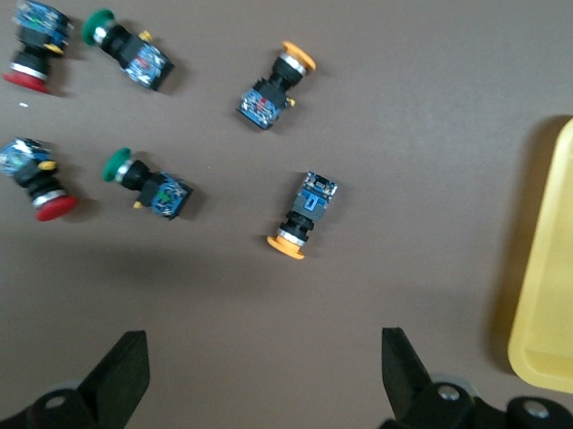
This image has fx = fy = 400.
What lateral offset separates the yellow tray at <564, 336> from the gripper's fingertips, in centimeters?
right: 28.3 centimeters
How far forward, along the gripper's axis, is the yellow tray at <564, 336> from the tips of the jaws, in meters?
around 0.213 meters
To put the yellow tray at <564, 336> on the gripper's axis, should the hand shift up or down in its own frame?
down
